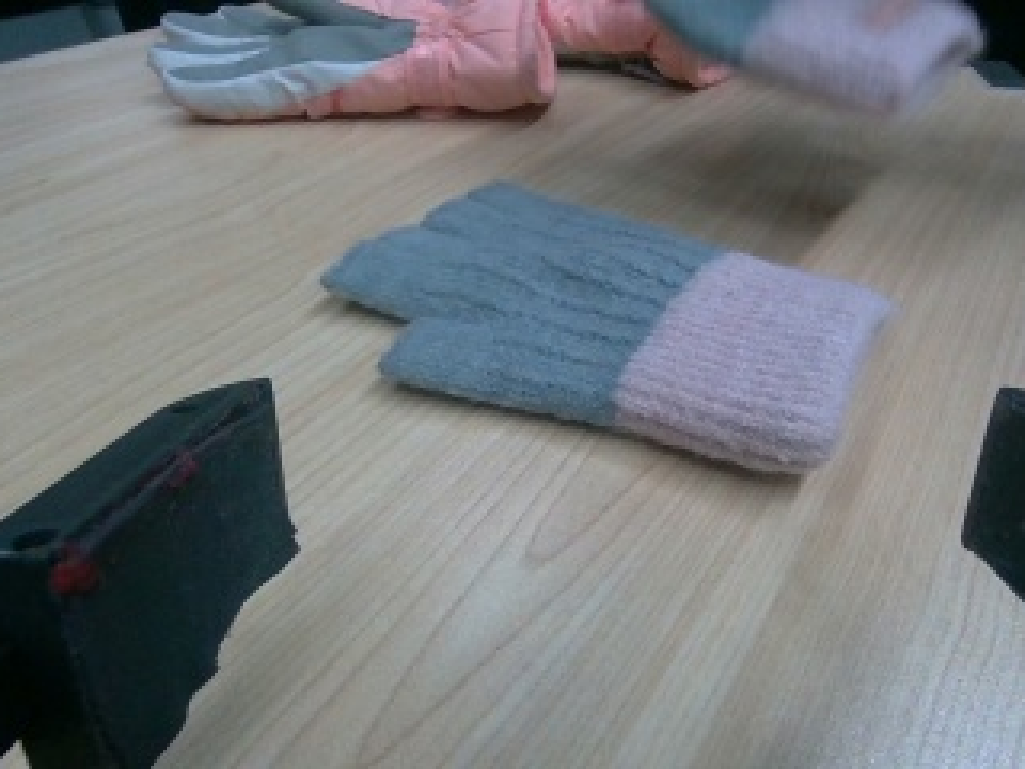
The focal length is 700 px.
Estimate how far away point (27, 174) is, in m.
0.30
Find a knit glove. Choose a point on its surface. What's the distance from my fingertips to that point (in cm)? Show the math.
Where the fingertips would meet: pixel (619, 431), depth ≈ 11.4 cm
Knit glove: pixel (590, 322), depth ≈ 19.7 cm
Ahead = object depth − fingertip depth = 19.7 − 11.4 = 8.3 cm
Right of the fingertips ≈ -0.1 cm
Down from the fingertips ≈ -2.5 cm
Distance = √(ahead² + right² + down²) = √(8.3² + (-0.1)² + (-2.5)²) = 8.7 cm
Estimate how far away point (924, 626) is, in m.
0.14
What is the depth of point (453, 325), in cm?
19.7
